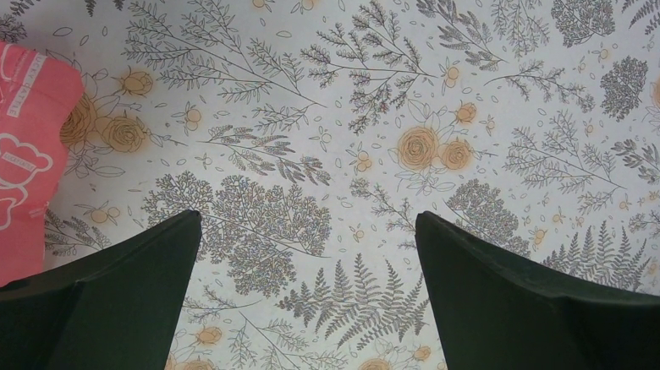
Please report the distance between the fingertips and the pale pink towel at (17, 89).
Around 18.3 centimeters to the pale pink towel at (17, 89).

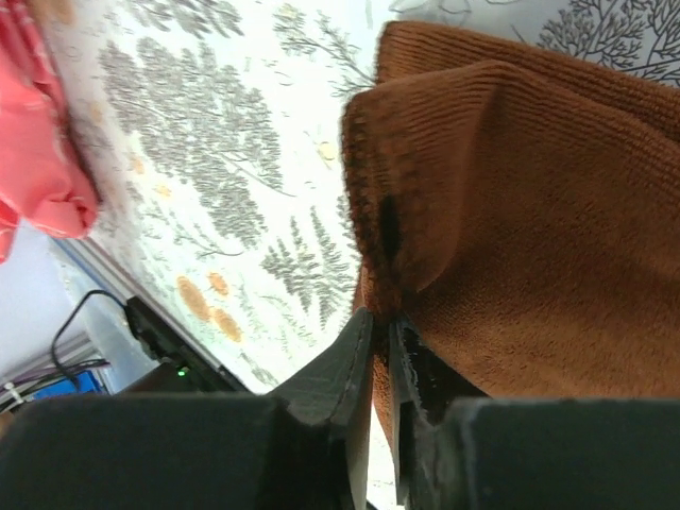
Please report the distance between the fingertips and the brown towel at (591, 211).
Around 7.0 centimeters to the brown towel at (591, 211).

